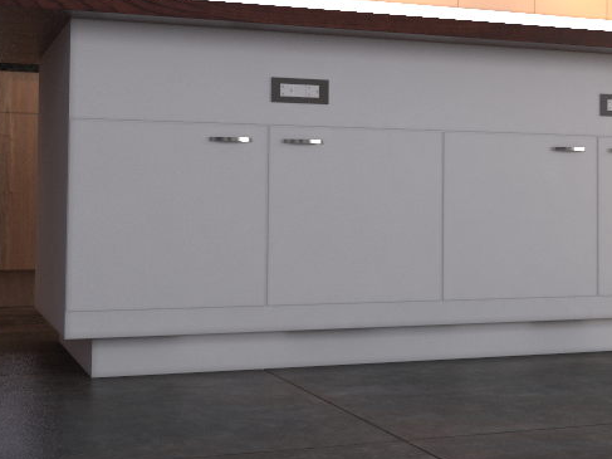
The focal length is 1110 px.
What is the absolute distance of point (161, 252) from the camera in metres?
2.91

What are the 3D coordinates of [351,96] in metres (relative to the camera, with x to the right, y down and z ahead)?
(0.12, -0.37, 3.06)

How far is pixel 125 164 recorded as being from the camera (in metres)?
2.88

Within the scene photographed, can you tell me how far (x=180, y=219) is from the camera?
292 centimetres

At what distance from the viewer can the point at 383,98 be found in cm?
309

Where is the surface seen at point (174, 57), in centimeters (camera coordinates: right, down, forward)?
(-34, -45, 291)

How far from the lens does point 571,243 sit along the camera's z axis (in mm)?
3289

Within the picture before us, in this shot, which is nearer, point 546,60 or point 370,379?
point 370,379

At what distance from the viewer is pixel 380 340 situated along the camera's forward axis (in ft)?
10.4

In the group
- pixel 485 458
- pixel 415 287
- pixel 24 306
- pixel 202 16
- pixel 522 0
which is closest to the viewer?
pixel 485 458

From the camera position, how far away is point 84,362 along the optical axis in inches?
120

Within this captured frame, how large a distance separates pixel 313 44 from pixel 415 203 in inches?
20.8

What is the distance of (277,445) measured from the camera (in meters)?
2.10

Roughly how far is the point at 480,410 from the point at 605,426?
0.29 meters

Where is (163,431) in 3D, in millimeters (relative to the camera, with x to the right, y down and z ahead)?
(-275, 394, 2234)

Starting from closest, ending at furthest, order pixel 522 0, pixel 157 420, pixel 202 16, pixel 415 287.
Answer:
1. pixel 157 420
2. pixel 202 16
3. pixel 415 287
4. pixel 522 0

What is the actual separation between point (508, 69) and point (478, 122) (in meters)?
0.19

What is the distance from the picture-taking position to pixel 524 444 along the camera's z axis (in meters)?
2.09

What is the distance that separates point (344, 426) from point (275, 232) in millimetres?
849

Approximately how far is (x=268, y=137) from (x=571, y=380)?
102 centimetres

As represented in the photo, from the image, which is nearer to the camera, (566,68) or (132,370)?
(132,370)

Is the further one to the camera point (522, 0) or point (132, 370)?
point (522, 0)

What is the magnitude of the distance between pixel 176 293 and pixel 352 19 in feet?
2.80
